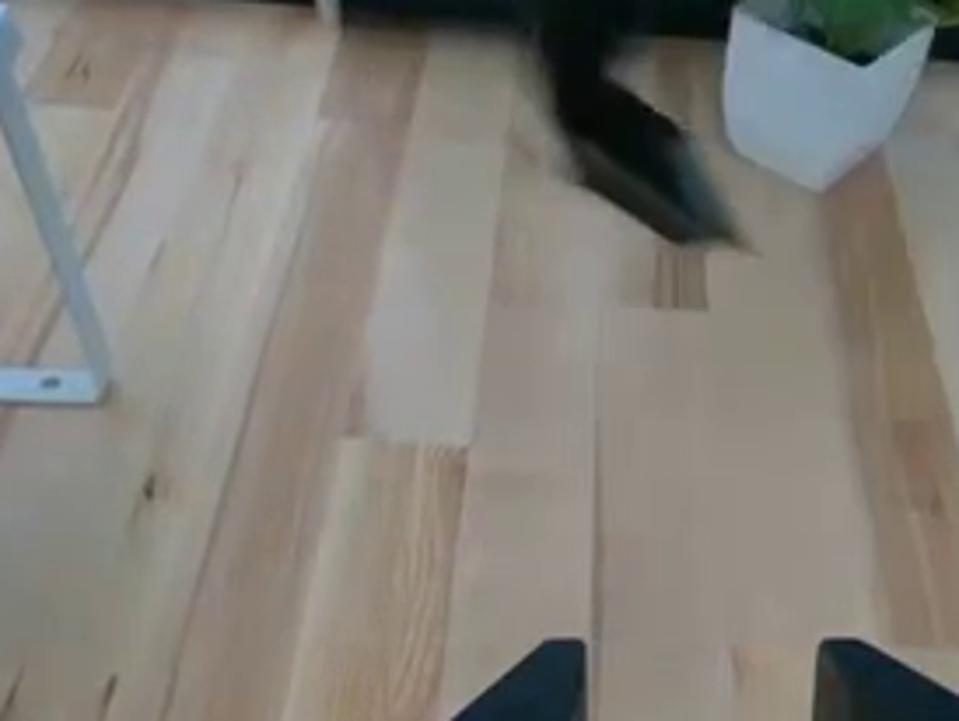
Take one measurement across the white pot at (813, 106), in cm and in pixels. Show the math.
Actual span ≈ 7.8 cm
Edges: (726, 75), (900, 115)
Span in the image = √((900 - 726)² + (115 - 75)²) = 179 px
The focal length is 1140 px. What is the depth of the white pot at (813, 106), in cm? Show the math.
Depth = focal length × actual span / span in the image = 1140 × 7.8 / 179 = 49.7 cm
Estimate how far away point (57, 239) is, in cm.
34.7
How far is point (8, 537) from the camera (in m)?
0.354
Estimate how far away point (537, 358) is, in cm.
42.7
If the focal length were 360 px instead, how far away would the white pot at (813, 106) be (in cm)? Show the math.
Depth = focal length × actual span / span in the image = 360 × 7.8 / 179 = 15.7 cm
